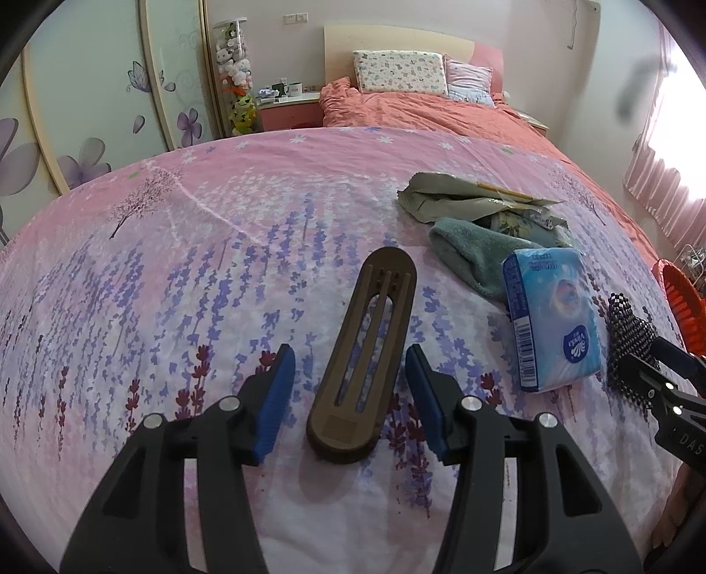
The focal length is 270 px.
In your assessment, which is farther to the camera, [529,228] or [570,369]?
[529,228]

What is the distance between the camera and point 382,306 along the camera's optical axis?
0.125m

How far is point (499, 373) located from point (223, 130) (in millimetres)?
2316

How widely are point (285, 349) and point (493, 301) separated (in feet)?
0.388

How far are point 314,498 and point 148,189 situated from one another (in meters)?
0.338

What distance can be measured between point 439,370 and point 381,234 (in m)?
0.097

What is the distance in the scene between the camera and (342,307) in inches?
5.60

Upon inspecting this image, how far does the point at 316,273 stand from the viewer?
0.514 ft

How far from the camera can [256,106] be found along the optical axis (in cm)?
150.7

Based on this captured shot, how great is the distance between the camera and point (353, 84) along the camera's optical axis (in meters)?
1.462

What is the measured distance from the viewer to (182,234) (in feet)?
0.596

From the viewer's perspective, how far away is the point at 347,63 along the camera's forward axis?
1412 millimetres

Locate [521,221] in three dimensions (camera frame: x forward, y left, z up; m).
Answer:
(0.164, -0.123, 0.048)

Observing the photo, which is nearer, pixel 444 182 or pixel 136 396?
pixel 136 396

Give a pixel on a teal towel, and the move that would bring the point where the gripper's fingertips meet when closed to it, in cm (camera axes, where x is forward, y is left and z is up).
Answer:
[472,252], offset (1.7, -7.2, 5.6)

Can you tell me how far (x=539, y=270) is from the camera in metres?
0.112

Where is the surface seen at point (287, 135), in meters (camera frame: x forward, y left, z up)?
(0.302, 0.082, 0.195)

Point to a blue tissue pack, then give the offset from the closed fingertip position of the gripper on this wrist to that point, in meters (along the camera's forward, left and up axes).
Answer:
[552, 318], offset (-0.026, -0.097, 0.020)

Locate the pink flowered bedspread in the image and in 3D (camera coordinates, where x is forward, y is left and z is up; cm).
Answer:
(177, 265), at (16.1, 12.1, 1.6)

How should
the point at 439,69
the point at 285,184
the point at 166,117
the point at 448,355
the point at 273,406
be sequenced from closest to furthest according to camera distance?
the point at 273,406 → the point at 448,355 → the point at 285,184 → the point at 166,117 → the point at 439,69
